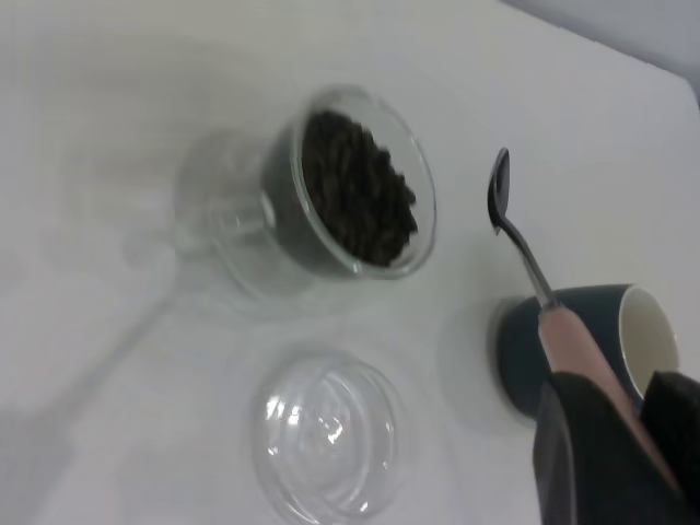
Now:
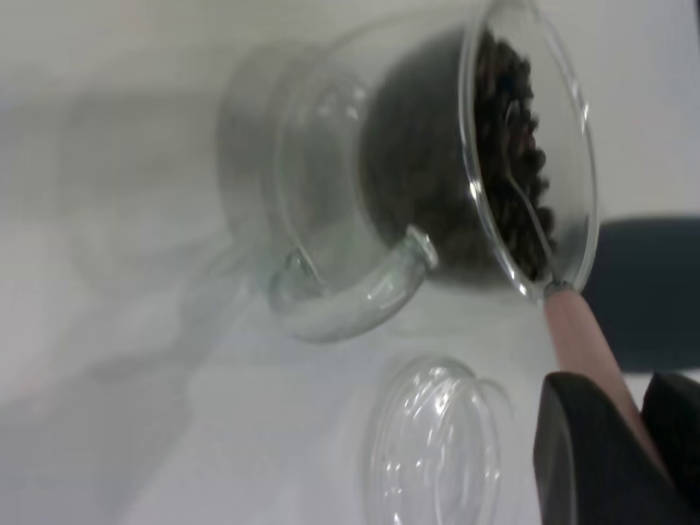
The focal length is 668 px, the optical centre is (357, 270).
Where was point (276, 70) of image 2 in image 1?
[235, 133]
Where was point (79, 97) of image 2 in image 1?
[87, 127]
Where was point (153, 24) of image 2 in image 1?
[145, 95]
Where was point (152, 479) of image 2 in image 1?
[92, 358]
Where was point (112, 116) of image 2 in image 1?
[106, 140]
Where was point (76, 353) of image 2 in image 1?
[54, 266]
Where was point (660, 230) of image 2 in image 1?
[590, 291]
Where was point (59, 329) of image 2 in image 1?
[47, 249]
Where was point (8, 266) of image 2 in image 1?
[23, 207]
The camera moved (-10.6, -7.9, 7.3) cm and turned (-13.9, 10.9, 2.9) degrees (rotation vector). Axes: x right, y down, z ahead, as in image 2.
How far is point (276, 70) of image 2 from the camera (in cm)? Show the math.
Same point in image 1: (235, 133)
Lens distortion: small
Corrected for the turn = (235, 133) rotated by (13.9, -10.9, -2.9) degrees = (67, -52)
Parallax in x = 67 - 276 = -209 px
Pixels from centre = 67 - 357 = -290 px
Depth = (focal length * move right - pixels from centre * move ahead) / parallax = (668 * (-10.6) - (-290) * 7.3) / (-209) = (-7080.8 - (-2117)) / (-209) = -4963.8 / (-209) = 23.8 cm
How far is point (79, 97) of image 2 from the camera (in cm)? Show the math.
Same point in image 1: (87, 127)
Lens distortion: small
Corrected for the turn = (87, 127) rotated by (13.9, -10.9, -2.9) degrees = (-124, -63)
Parallax in x = -124 - 79 = -203 px
Pixels from centre = -124 - 357 = -481 px
Depth = (focal length * move right - pixels from centre * move ahead) / parallax = (668 * (-10.6) - (-481) * 7.3) / (-203) = (-7080.8 - (-3511.3)) / (-203) = -3569.5 / (-203) = 17.6 cm
